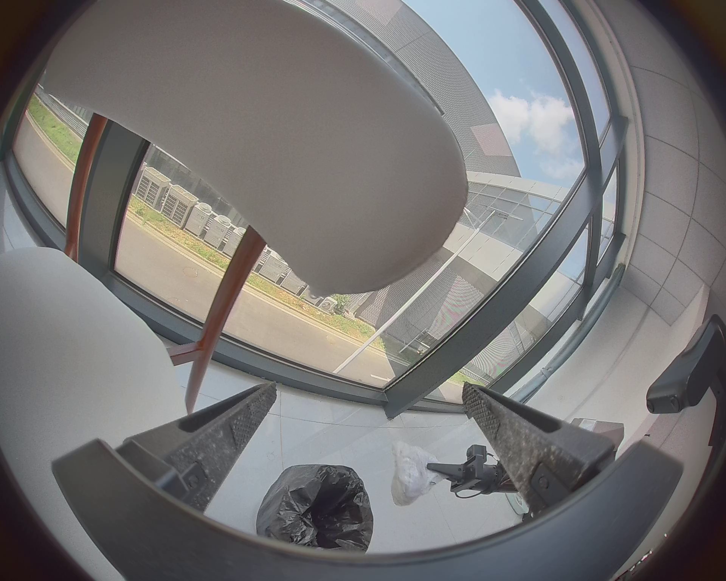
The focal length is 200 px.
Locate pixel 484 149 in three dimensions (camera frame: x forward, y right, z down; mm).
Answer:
(591, 479, -553)

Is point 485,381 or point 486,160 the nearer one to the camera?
point 486,160

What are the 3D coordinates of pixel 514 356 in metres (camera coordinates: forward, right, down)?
(1.673, 1.570, 0.685)

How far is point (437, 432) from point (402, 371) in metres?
0.703

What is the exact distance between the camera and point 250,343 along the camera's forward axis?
687 mm

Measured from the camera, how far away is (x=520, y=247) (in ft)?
2.854

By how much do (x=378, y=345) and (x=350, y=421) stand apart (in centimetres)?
39.1

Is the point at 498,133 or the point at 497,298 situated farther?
the point at 497,298

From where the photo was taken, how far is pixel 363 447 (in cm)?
73.8

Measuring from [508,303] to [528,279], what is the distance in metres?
0.165

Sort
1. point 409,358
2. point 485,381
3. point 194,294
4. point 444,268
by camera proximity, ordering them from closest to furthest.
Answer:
point 194,294
point 444,268
point 409,358
point 485,381

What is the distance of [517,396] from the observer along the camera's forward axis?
2035mm

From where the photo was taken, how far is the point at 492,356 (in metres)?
1.479

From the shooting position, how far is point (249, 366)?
0.634 metres

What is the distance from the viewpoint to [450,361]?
0.932 m

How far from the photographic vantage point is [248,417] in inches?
2.44

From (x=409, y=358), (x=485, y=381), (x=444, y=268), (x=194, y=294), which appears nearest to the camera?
(x=194, y=294)

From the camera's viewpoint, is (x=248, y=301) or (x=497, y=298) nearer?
(x=248, y=301)

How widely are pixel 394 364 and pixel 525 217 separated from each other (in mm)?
1036

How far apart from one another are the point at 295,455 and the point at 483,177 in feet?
4.092

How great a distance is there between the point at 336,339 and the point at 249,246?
67.1 cm

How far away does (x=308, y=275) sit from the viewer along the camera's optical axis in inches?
4.63

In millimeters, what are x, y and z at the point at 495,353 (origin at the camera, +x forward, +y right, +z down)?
(1472, 1161, 546)
